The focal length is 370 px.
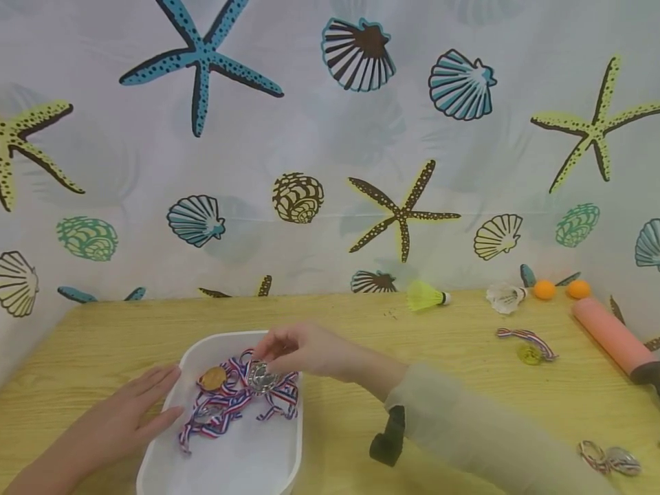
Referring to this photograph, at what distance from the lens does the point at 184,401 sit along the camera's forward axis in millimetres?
496

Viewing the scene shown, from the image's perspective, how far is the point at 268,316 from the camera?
674 mm

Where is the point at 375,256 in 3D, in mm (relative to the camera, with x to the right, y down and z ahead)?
(85, 18, 670)

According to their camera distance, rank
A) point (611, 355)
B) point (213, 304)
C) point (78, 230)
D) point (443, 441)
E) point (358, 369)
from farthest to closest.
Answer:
1. point (213, 304)
2. point (78, 230)
3. point (611, 355)
4. point (358, 369)
5. point (443, 441)

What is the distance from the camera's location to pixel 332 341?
0.377 m

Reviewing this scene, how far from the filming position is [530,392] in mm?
511

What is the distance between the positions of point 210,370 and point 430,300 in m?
0.384

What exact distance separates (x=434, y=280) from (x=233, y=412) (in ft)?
1.375

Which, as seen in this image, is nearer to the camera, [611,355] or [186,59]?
[186,59]

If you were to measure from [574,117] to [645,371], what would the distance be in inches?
17.19

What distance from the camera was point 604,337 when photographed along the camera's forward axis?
0.571m

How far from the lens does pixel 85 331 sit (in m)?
0.668

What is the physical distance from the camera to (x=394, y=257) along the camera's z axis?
66.6cm

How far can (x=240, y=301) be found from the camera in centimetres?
70.9

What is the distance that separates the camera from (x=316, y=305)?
2.294 ft

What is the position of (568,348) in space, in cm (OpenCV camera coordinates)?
(40.1, 18.9, 58.0)

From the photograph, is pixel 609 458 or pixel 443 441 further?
pixel 609 458

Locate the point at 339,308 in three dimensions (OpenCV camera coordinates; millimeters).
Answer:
(19, 126, 686)

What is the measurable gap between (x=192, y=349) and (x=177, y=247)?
0.218 m

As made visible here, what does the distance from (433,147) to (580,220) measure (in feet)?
1.079

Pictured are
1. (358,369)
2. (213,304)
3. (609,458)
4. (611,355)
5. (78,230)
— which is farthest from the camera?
(213,304)

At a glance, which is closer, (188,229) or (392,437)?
(392,437)

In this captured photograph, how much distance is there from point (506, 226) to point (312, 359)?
45.6cm
